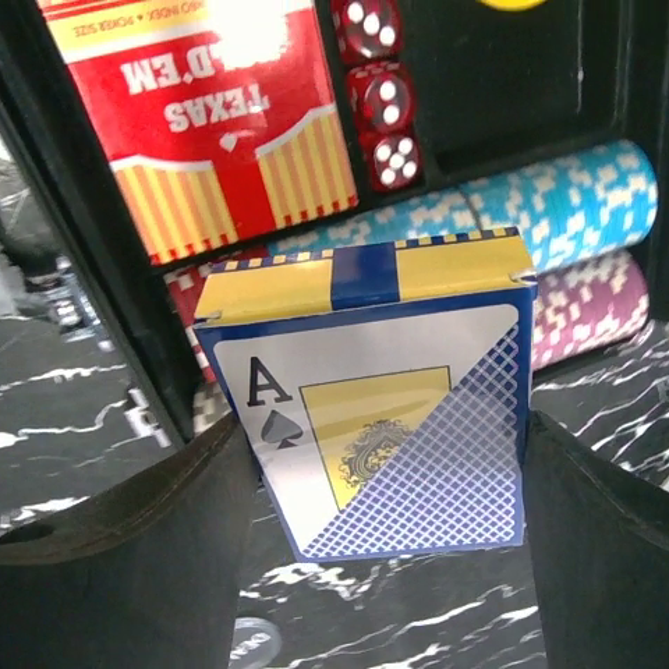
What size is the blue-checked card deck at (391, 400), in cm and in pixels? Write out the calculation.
Physical span ≈ 6.0 cm
Opposite edges: (239, 418), (529, 384)
Apparent span = sqrt((529 - 239)^2 + (418 - 384)^2) = 292 px
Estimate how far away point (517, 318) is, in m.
0.112
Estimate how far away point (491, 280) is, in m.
0.108
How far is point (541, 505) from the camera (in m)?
0.120
